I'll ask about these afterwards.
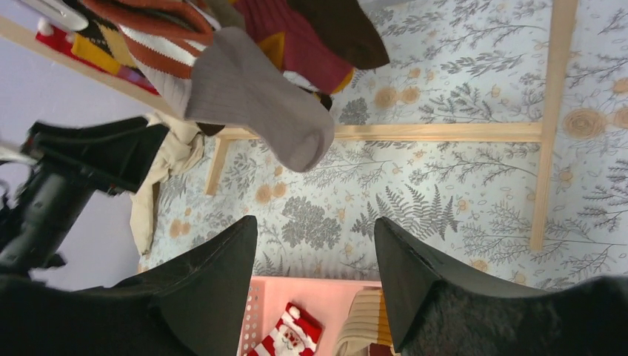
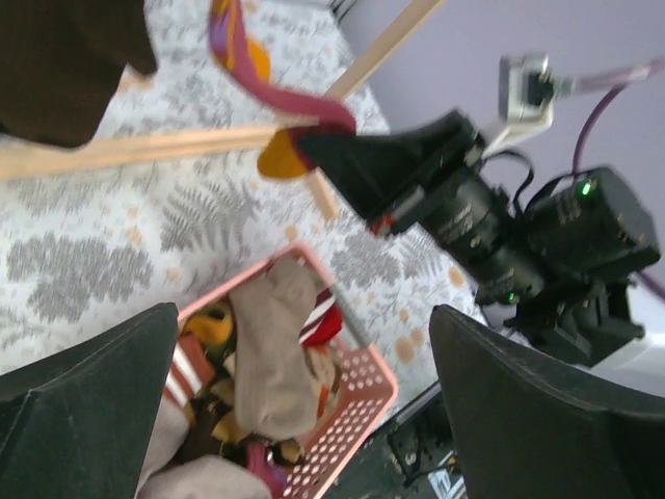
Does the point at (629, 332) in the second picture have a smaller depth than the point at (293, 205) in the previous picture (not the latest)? yep
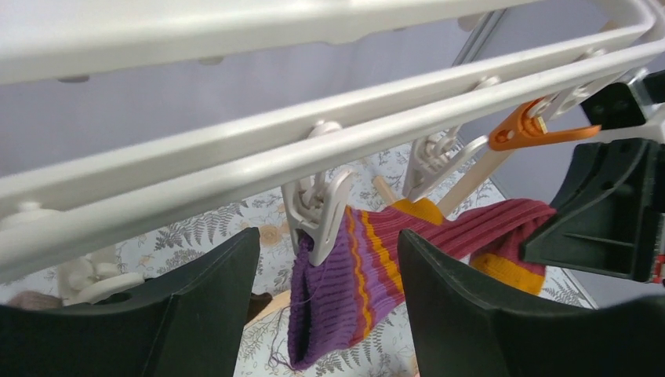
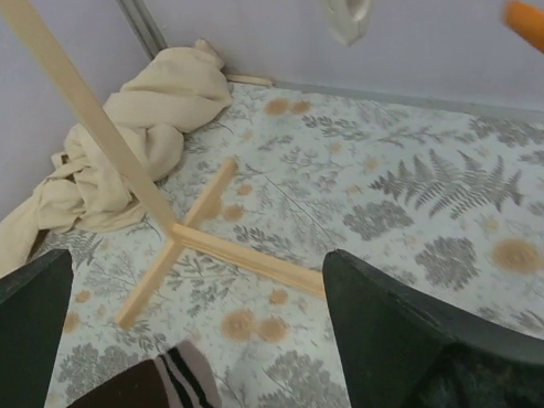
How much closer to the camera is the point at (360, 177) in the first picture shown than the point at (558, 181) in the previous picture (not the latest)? 17.2 cm
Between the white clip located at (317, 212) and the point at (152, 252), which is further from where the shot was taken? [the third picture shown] the point at (152, 252)
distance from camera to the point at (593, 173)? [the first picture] 35.7 cm
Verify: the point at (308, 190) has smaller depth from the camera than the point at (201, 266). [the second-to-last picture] nope
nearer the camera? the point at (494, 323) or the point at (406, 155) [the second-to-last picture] the point at (494, 323)
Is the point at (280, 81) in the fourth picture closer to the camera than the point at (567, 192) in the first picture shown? nope
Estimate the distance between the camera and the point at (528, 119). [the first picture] 40.6 cm
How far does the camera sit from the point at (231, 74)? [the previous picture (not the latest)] 52.1 cm
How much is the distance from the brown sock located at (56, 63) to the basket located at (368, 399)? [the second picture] 43.6 cm
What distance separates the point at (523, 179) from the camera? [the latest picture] 55.5 cm
